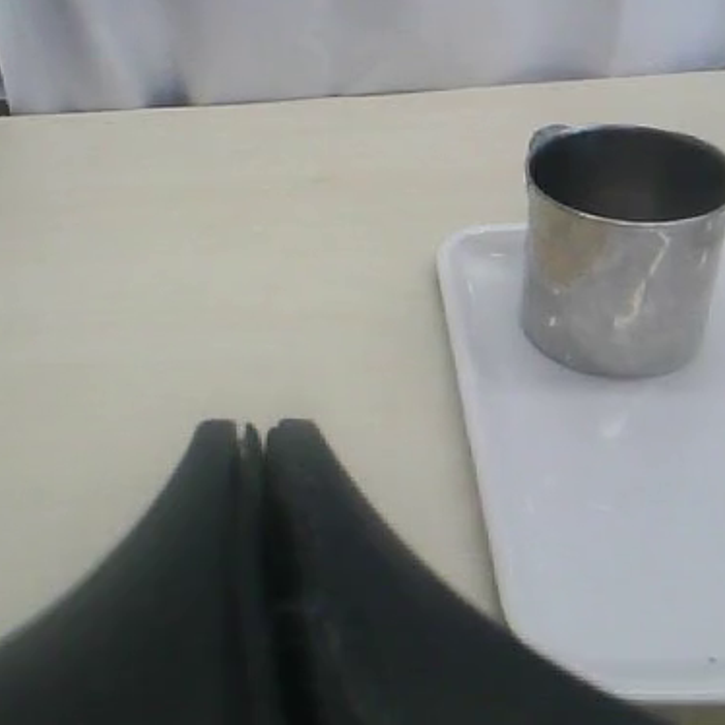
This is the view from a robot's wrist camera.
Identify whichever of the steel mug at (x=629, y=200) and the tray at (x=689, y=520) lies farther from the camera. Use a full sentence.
Of the steel mug at (x=629, y=200) and the tray at (x=689, y=520), the one sitting further away is the steel mug.
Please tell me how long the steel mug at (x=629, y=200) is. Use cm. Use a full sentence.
Taking its longest dimension, the steel mug at (x=629, y=200) measures about 11.3 cm.
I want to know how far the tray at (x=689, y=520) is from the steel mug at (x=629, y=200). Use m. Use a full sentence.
Measured point to point, the tray at (x=689, y=520) and the steel mug at (x=629, y=200) are 0.157 m apart.
